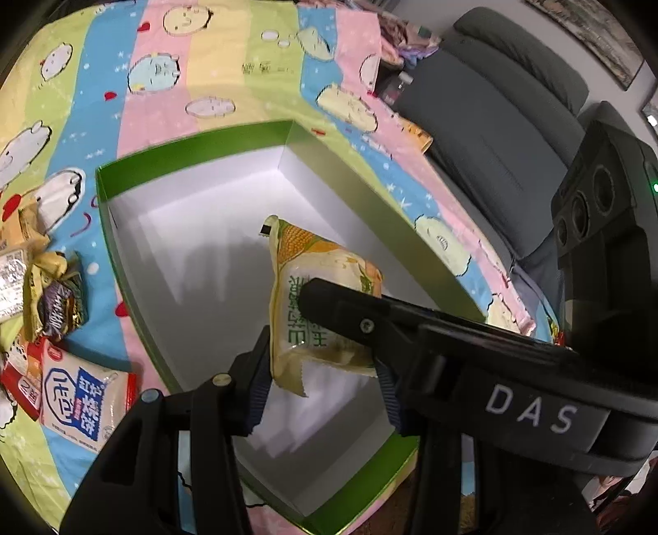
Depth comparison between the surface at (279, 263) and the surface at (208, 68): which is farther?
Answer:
I think the surface at (208, 68).
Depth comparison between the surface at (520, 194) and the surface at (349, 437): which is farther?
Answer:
I think the surface at (520, 194).
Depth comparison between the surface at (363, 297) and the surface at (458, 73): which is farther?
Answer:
I think the surface at (458, 73).
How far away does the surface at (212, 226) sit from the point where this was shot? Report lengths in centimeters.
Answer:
It's 20.6 cm away.
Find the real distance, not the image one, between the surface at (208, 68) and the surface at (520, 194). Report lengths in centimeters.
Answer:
Somewhere around 77.0 cm.
